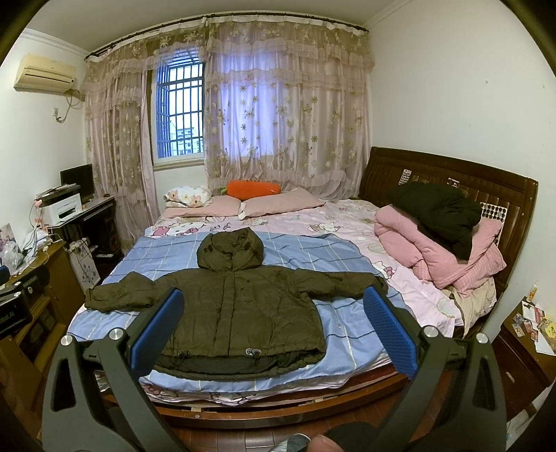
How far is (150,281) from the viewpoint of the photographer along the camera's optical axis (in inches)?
31.11

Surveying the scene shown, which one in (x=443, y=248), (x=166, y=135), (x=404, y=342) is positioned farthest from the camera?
(x=166, y=135)

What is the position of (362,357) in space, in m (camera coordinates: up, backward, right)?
(-0.373, -0.489, 0.249)

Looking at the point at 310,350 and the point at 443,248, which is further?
the point at 443,248

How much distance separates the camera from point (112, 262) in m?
1.816

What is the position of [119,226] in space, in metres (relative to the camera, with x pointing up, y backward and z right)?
(-0.006, -1.918, -1.732)

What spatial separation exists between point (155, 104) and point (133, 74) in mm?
455

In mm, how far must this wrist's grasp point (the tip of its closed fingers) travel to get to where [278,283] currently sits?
709

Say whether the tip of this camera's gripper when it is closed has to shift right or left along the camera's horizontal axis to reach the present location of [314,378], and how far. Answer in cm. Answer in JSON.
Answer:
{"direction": "right", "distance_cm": 11.0}

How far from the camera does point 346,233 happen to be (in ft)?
4.319

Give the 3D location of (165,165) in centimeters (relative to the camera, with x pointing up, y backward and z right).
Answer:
(61.6, -190.3, -110.6)

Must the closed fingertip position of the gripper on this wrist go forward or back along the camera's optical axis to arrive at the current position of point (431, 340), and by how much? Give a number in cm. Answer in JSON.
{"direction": "back", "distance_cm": 6.7}

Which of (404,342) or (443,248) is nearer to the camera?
(404,342)

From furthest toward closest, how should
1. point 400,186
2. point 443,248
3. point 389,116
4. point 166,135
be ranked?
point 166,135, point 389,116, point 400,186, point 443,248

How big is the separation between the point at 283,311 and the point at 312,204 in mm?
1315

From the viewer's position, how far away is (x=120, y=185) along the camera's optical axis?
174.2 centimetres

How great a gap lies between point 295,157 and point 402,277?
1.540m

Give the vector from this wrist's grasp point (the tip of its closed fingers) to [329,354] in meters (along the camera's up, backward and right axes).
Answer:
(-0.314, -0.370, 0.148)

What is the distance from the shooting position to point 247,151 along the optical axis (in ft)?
6.305

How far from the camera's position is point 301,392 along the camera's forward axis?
1.700 ft

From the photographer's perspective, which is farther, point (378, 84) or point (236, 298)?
point (378, 84)

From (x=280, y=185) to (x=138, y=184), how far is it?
1438mm

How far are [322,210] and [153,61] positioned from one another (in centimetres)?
224.9

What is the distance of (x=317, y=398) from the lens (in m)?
0.540

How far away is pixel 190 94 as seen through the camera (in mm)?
1785

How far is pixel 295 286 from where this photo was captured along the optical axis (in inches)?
30.06

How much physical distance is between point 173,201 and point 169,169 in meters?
0.483
